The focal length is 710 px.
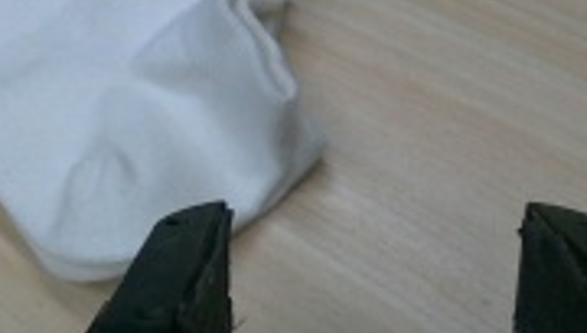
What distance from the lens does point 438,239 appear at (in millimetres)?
147

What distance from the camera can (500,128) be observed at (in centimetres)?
16.1

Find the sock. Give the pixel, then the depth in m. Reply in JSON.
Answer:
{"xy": [30, 50], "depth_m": 0.179}

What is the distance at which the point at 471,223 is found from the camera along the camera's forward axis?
149mm

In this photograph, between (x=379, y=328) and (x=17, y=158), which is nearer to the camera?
(x=379, y=328)

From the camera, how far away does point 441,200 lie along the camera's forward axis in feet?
0.50

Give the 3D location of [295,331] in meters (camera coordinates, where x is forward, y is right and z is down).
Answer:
(0.139, 0.000, 0.033)

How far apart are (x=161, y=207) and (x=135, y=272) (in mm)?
73

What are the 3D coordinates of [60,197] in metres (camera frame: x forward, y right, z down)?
(0.156, -0.051, 0.007)

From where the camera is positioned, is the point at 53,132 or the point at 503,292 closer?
the point at 503,292

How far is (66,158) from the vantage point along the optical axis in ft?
0.52

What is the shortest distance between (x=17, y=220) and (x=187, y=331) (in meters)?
0.10

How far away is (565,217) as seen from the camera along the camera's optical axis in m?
0.09

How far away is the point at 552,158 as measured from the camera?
155 millimetres

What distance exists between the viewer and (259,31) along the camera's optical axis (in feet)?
0.52

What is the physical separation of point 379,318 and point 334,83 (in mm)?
62
